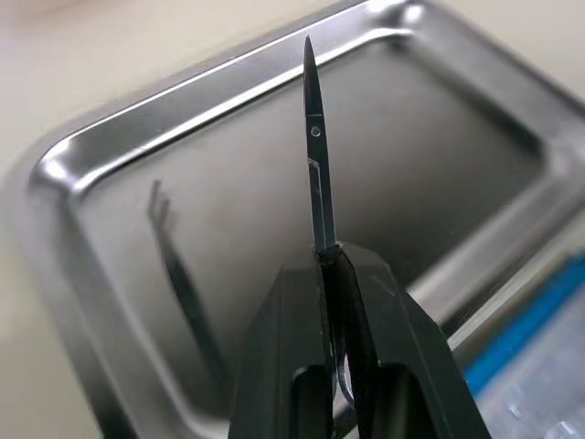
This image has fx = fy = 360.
Looking at this photo, what's the depth of the point at (x=181, y=123)? Roughly is fine. Don't use digits.
=> Two hundred thirty-seven millimetres
Of the point at (x=385, y=108) and the point at (x=104, y=213), which has the smaller depth?
=> The point at (x=104, y=213)
Find the distance between the point at (x=385, y=108) and the point at (x=181, y=123). Roughly is fine. Don't use digits.
=> One hundred forty-two millimetres
Which lies at a shorter distance from the camera: the point at (x=126, y=390) or the point at (x=90, y=218)?
=> The point at (x=126, y=390)
Compute the depth of the point at (x=363, y=56) in camera coordinates. Roughly is fine. Don't use digits.
=> Two hundred eighty-three millimetres
Estimate the camera's range to the point at (x=435, y=98). Roughly is fine. Don't use digits.
=> Two hundred sixty millimetres
Determine the distance from the point at (x=363, y=56) to the point at (x=126, y=390). Roughly is fine. Don't use digits.
=> Two hundred seventy-three millimetres
